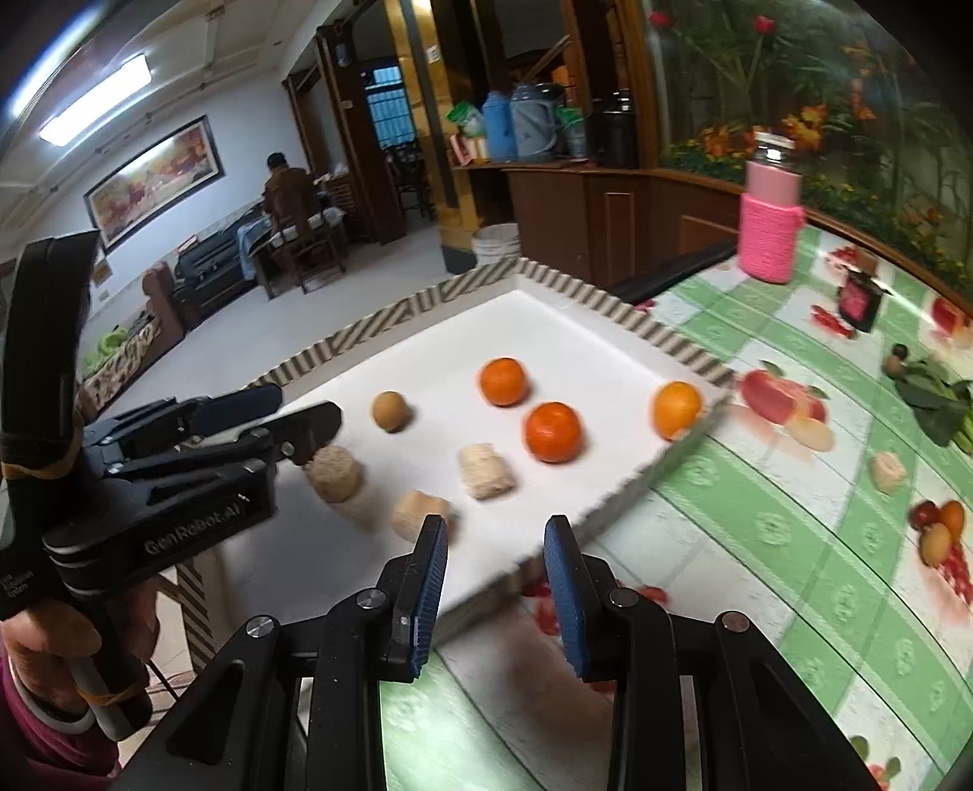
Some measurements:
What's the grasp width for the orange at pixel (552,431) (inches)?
1.3 in.
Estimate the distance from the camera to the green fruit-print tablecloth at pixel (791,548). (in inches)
5.8 in.
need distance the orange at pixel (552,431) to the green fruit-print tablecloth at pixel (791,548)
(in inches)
6.0 in.
